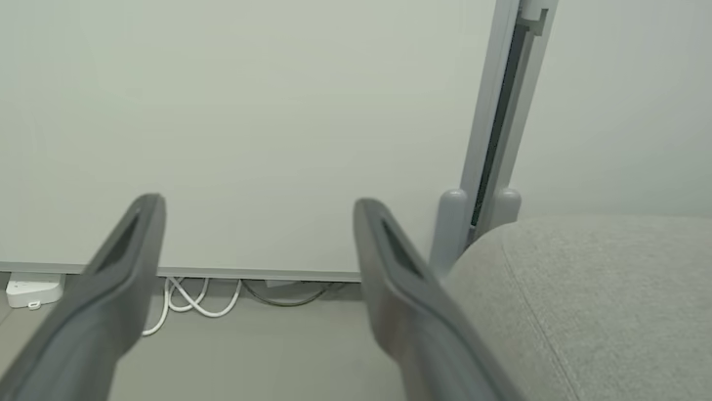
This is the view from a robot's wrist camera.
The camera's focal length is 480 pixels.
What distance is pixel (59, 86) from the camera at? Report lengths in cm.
Around 60.3cm.
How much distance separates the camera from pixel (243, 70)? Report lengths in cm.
About 62.8cm from the camera.
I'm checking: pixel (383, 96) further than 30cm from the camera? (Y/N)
Y
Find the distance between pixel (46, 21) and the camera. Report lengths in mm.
I'd say 559mm.
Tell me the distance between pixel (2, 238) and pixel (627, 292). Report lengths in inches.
Around 33.6in, point to point.
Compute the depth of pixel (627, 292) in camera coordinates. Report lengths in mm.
It's 385mm away.
